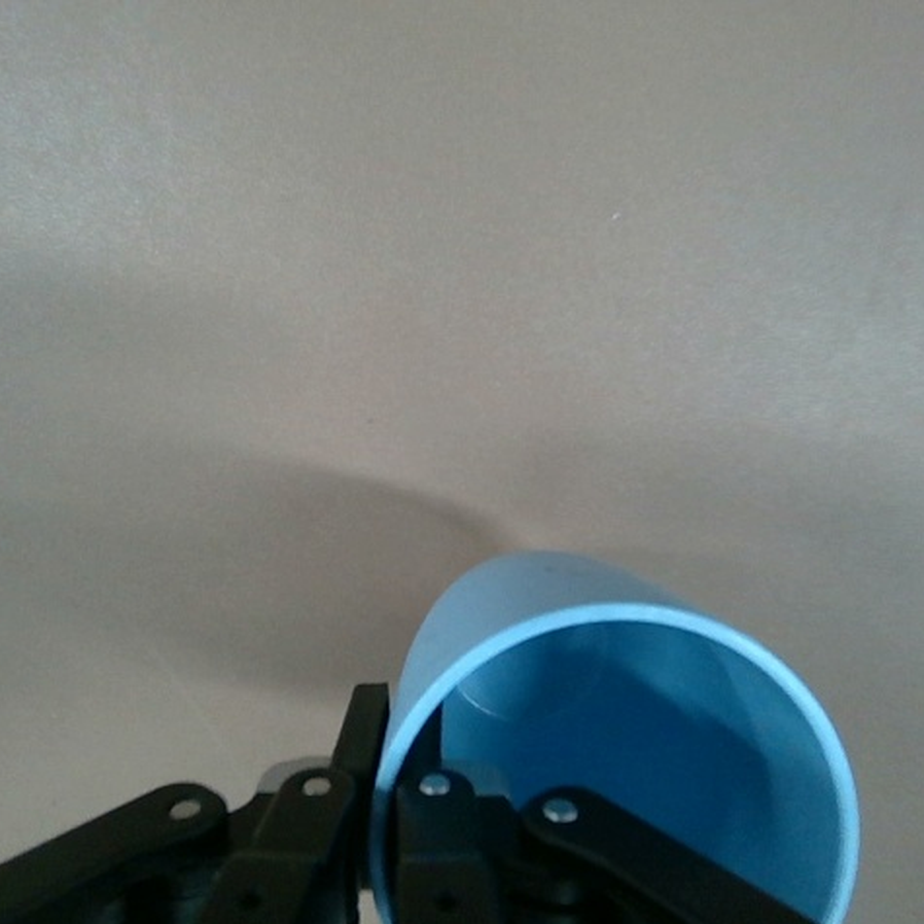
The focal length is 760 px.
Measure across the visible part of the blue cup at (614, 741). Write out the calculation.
True size ≈ 7.3 cm
Endpoints: (386, 741), (839, 741)
Size in pixels = 839 − 386 = 453 px
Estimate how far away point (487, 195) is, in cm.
22.0
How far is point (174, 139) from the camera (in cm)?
21.5
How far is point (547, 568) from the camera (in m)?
0.182
